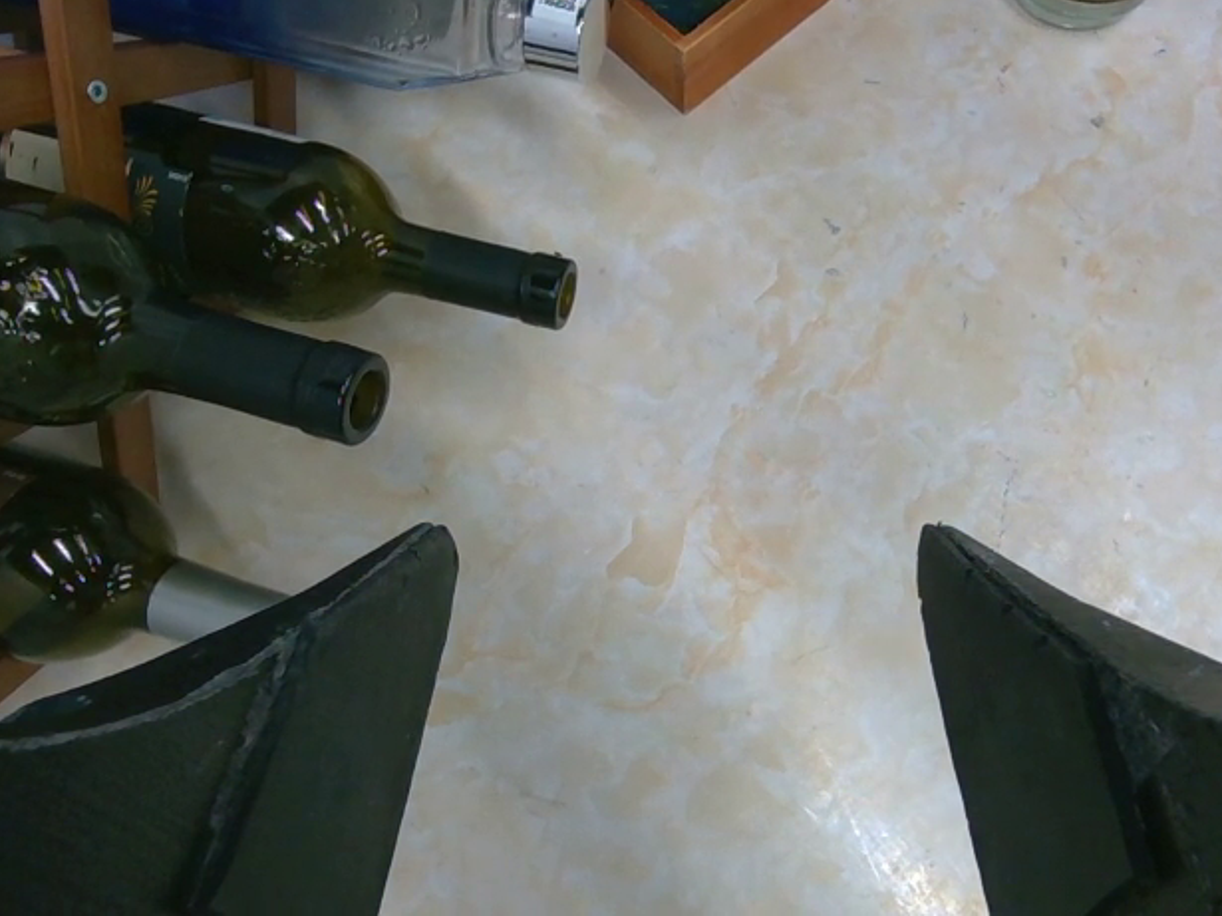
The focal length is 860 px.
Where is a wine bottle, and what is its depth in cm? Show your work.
Location: (14, 314)
Endpoints: (73, 422), (120, 220)
Size in pixels = √((120 - 73)² + (422 - 220)²) = 207 px
Real size ≈ 6.5 cm
Distance = focal length × real size / size in pixels = 860 × 6.5 / 207 = 27.0 cm
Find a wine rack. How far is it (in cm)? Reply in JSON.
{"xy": [56, 80], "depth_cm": 27.9}
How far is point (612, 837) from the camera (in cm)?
36.0
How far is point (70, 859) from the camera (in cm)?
5.8
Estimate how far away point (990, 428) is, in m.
0.404
